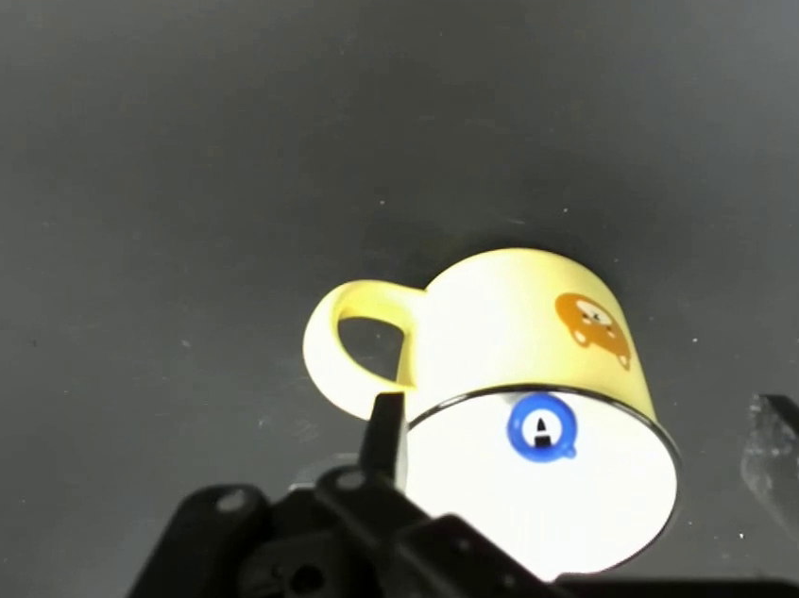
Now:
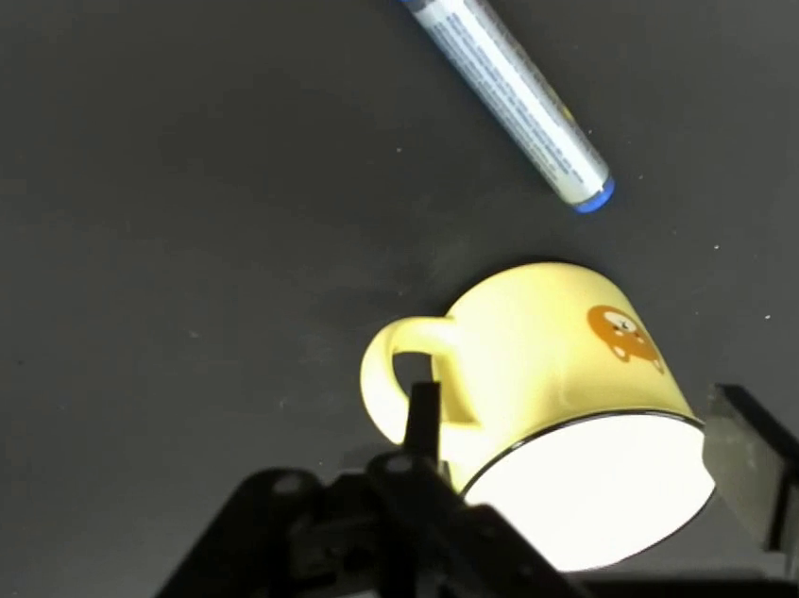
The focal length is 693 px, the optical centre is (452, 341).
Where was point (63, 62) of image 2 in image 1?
[88, 81]
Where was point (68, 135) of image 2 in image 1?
[86, 143]
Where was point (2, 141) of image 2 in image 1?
[31, 142]
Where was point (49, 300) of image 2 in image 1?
[57, 287]
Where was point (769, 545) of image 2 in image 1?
on the gripper
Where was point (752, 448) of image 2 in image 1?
on the gripper
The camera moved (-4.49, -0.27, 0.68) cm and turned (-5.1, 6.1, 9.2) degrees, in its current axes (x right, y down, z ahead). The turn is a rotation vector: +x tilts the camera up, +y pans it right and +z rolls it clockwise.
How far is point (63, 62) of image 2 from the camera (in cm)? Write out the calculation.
Same point in image 1: (88, 81)
Lens distortion: small
Corrected for the turn = (88, 81) rotated by (5.1, -6.1, -9.2) degrees = (-75, 63)
Shift in x = -75 − 63 = -138 px
Pixels from centre = -75 − 452 = -527 px
Depth = (focal length × move right − pixels from centre × move ahead) / shift = (693 × (-4.49) − (-527) × 0.68) / (-138) = (-3111.57 − (-358.36)) / (-138) = -2753.21 / (-138) = 20.0 cm
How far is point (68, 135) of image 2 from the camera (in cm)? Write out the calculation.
Same point in image 1: (86, 143)
Lens distortion: small
Corrected for the turn = (86, 143) rotated by (5.1, -6.1, -9.2) degrees = (-62, 132)
Shift in x = -62 − 68 = -130 px
Pixels from centre = -62 − 452 = -514 px
Depth = (focal length × move right − pixels from centre × move ahead) / shift = (693 × (-4.49) − (-514) × 0.68) / (-130) = (-3111.57 − (-349.52)) / (-130) = -2762.05 / (-130) = 21.2 cm
